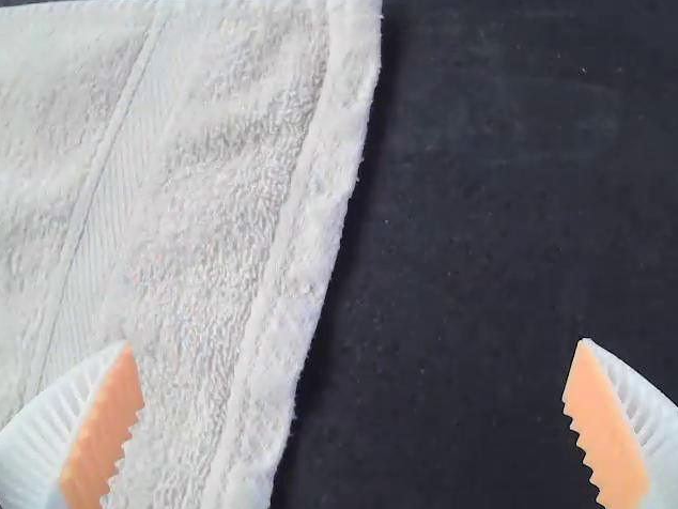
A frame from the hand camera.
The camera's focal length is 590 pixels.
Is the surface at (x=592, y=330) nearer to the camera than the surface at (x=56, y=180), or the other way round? The surface at (x=592, y=330) is closer.
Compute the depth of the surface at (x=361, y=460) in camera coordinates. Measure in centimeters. That's 15.9 cm.
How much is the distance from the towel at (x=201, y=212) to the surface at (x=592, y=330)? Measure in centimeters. Around 12.7 cm, point to point.
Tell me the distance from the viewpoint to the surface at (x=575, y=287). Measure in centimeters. Close to 16.6 cm.
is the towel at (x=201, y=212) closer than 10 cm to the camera No
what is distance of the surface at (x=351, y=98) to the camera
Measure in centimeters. It's roughly 18.8 cm from the lens.
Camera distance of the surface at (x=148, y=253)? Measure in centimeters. Somewhere near 18.0 cm.
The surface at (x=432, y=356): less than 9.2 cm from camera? No
